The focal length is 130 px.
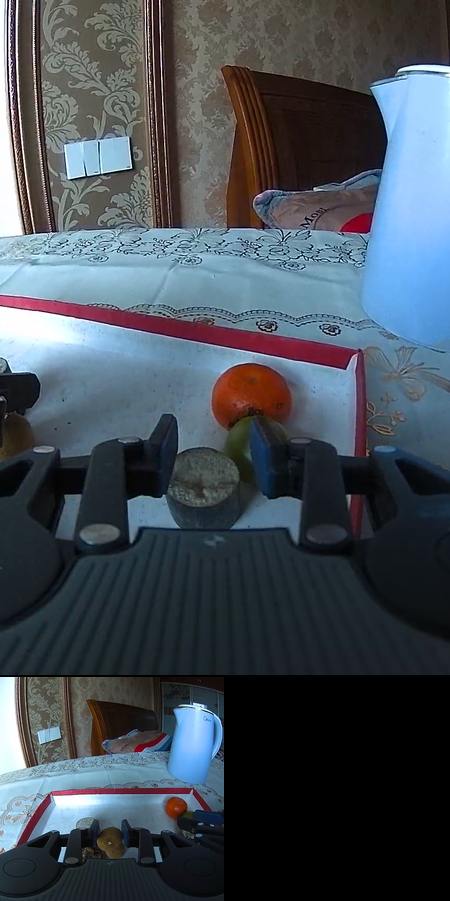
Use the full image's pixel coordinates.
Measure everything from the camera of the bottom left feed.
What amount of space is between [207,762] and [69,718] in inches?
36.43

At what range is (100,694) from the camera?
105.7 cm

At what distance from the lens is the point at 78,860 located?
59 mm

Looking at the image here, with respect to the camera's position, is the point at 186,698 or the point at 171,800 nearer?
the point at 171,800

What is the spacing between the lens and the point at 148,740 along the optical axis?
1.254 m

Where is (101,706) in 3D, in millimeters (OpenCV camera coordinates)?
(-99, -768, 1029)

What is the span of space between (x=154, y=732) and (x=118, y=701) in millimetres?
686

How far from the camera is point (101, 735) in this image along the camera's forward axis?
1.069 meters

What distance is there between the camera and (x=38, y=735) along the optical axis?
0.689m

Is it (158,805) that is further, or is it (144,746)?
(144,746)

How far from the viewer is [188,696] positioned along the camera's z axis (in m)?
2.274

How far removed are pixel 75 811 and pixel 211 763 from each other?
0.643 m

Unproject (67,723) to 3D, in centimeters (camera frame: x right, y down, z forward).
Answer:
(-33.1, -49.8, 84.1)

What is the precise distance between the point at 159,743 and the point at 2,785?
1464 millimetres

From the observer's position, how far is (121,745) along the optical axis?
3.346 feet

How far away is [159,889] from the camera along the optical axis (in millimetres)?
38

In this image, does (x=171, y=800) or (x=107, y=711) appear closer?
(x=171, y=800)
